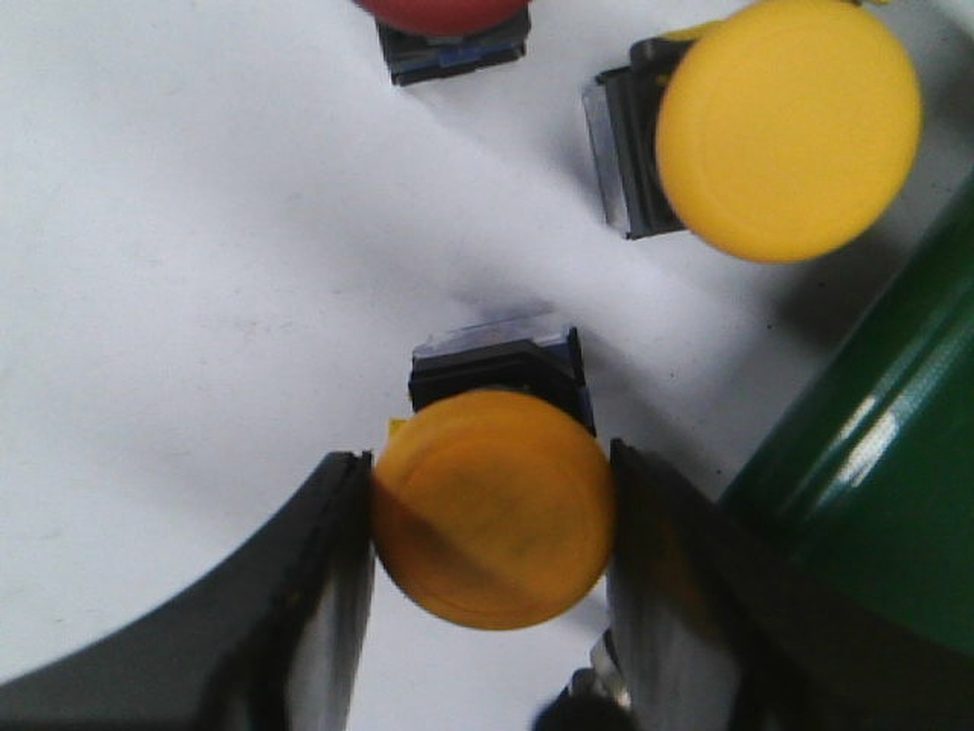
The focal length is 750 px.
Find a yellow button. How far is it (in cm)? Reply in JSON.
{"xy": [793, 118], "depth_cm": 10.9}
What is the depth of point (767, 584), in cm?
7.5
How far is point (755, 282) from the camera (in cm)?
19.4
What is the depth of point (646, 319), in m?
0.195
